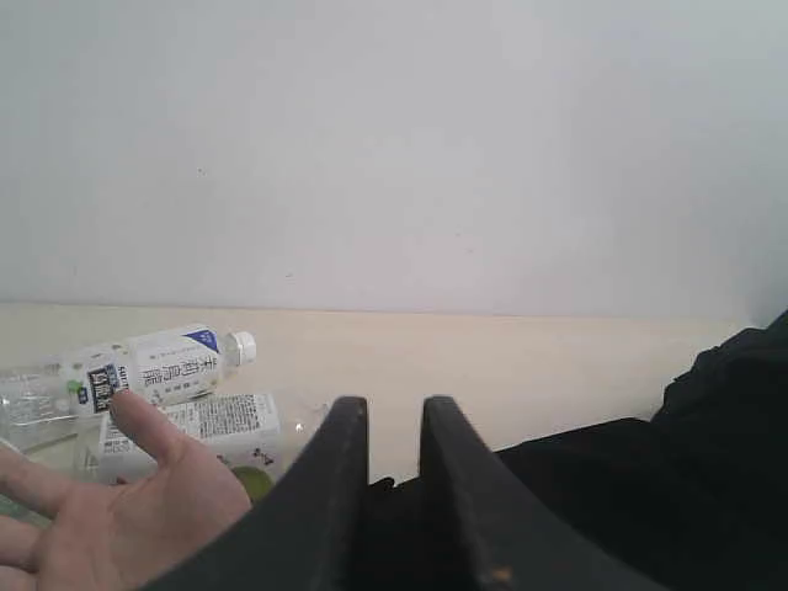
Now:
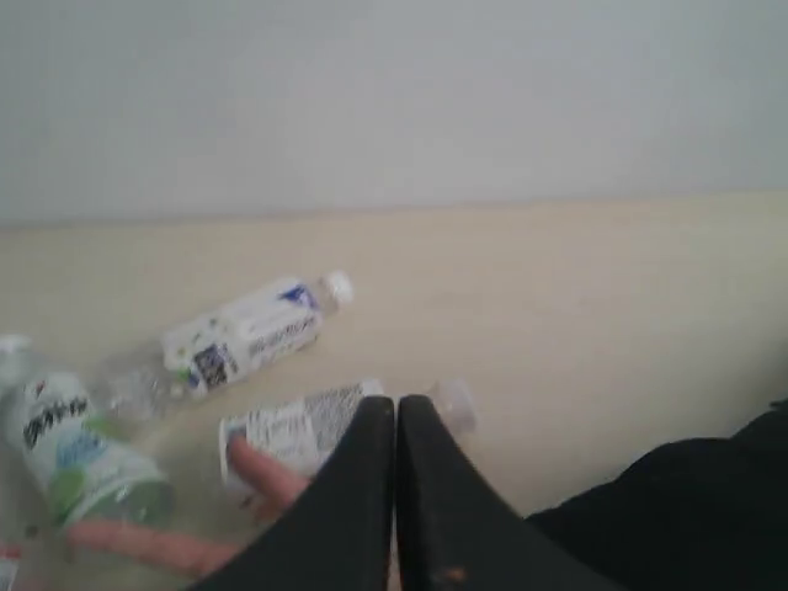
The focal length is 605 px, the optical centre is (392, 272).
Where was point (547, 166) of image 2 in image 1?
[438, 282]
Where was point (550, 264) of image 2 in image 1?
[439, 355]
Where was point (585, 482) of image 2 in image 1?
hidden
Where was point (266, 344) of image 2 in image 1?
[163, 377]
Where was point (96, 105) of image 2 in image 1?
[43, 185]
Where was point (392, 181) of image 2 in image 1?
[303, 284]
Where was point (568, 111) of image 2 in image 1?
[454, 232]
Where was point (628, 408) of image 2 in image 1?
[502, 451]
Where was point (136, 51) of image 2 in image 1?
[94, 140]
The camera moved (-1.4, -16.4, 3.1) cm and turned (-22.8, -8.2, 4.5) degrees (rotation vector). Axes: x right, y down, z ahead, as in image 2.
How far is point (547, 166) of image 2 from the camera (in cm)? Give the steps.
Same point in image 1: (438, 282)
Lens distortion: small
Corrected for the turn = (438, 282) rotated by (22.8, 8.2, -4.5) degrees = (526, 19)
Disparity in y = 19 - 166 = -147 px
Pixels from centre = 19 - 272 = -253 px
Depth = (focal length * move down - pixels from centre * move ahead) / disparity = (605 * (-16.4) - (-253) * 3.1) / (-147) = (-9922 - (-784.3)) / (-147) = -9137.7 / (-147) = 62.2 cm
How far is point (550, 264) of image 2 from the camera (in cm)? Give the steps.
Same point in image 1: (439, 355)
Lens distortion: small
Corrected for the turn = (439, 355) rotated by (22.8, 8.2, -4.5) degrees = (528, 101)
Disparity in y = 101 - 264 = -163 px
Pixels from centre = 101 - 272 = -171 px
Depth = (focal length * move down - pixels from centre * move ahead) / disparity = (605 * (-16.4) - (-171) * 3.1) / (-163) = (-9922 - (-530.1)) / (-163) = -9391.9 / (-163) = 57.6 cm
